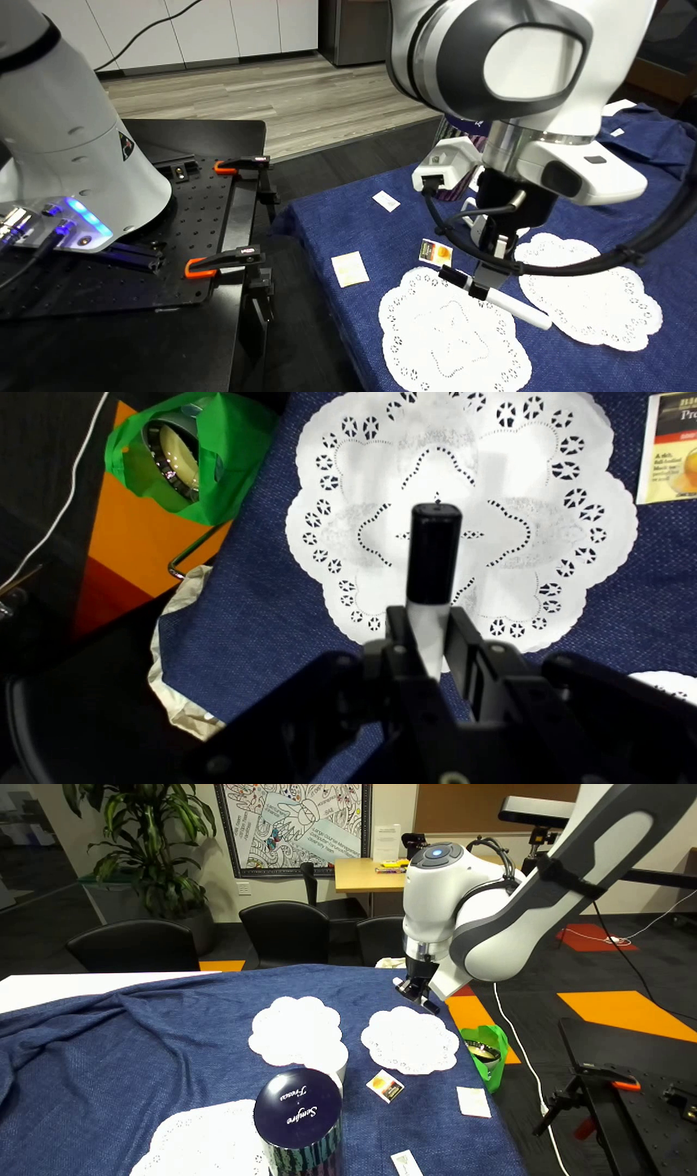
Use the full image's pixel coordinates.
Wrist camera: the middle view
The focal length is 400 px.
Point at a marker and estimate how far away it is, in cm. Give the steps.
Position in the image: (434, 554)
Opposite edges: (407, 587), (452, 593)
Span in the image = sqrt((452 - 407)**2 + (593 - 587)**2) = 45 px
Real span ~ 1.9 cm
Depth = focal length * real span / span in the image = 400 * 1.9 / 45 = 16.9 cm
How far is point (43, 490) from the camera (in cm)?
130.6
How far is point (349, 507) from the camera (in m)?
0.303
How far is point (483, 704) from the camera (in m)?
0.127
